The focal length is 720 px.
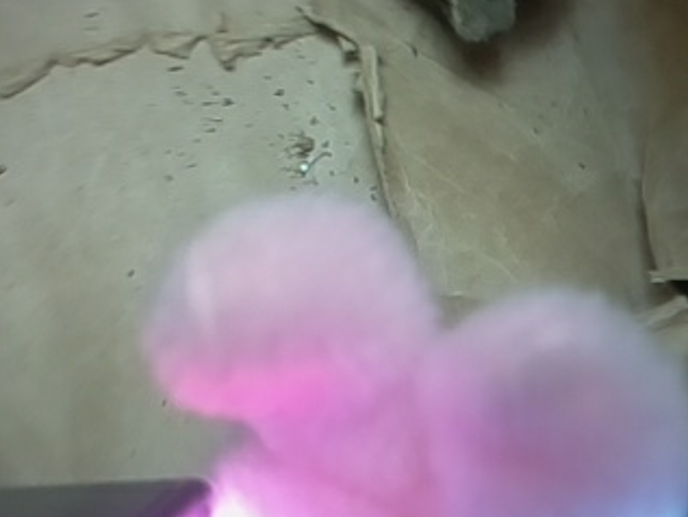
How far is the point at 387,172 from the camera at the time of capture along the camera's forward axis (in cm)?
19.6

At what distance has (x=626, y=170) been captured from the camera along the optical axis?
0.197m

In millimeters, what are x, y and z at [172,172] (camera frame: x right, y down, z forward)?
(-44, -22, 186)

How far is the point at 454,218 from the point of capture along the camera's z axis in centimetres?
19.5

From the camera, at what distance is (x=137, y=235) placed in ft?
0.596

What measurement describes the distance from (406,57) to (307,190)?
0.155 feet

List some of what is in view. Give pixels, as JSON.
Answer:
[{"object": "pink bunny", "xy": [424, 507]}]

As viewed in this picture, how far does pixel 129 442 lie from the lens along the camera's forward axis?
17.3cm

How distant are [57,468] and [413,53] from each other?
0.464ft

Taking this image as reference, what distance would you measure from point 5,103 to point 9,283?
4.5 cm

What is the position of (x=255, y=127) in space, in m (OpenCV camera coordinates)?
(-0.024, -0.035, 0.193)

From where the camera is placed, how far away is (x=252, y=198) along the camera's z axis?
189 mm

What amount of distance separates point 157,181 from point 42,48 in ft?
0.145

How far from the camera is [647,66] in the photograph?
0.195 meters

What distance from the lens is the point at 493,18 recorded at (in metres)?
0.180
